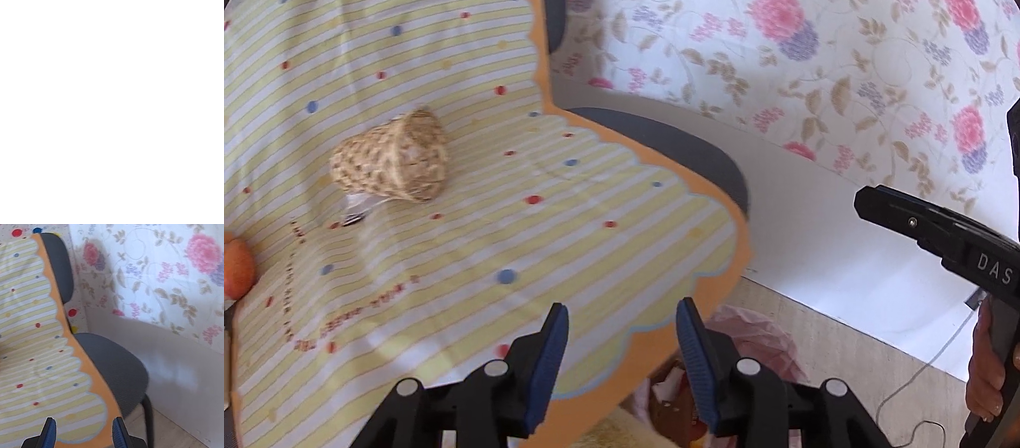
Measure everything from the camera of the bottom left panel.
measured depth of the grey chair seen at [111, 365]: 35.5 cm
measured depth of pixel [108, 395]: 28.4 cm
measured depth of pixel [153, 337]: 68.2 cm
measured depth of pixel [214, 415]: 54.1 cm
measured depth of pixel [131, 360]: 36.8 cm
